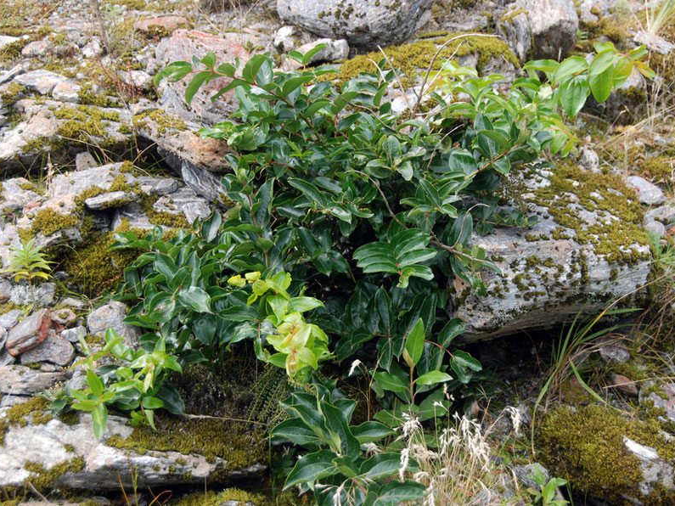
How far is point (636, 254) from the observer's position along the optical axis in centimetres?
292

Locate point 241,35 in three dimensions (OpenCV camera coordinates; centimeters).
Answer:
(-103, -235, 516)

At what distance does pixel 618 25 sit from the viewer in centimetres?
571

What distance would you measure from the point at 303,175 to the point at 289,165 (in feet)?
0.46

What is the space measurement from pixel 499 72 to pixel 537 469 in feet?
11.4

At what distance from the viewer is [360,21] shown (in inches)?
182

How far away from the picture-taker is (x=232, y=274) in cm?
297

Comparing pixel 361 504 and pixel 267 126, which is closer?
pixel 361 504

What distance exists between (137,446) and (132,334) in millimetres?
735

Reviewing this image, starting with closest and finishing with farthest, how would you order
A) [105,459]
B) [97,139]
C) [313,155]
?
[105,459] → [313,155] → [97,139]

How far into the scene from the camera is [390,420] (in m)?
2.65

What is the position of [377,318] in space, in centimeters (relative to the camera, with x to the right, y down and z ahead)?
(23, 38, 276)

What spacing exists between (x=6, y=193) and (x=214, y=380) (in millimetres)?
2443

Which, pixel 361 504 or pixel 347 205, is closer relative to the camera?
pixel 361 504

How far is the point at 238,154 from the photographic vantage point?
10.9ft

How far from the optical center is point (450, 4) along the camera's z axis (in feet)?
18.3

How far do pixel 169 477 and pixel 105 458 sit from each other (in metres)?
0.32

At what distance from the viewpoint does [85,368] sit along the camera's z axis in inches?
109

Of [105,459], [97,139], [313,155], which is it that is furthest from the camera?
[97,139]

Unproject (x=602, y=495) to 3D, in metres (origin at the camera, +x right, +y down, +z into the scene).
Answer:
(1.50, 1.38, 2.65)

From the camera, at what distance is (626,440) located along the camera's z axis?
2.72 meters

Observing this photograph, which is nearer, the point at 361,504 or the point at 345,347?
the point at 361,504

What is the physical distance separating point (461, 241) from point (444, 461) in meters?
1.19
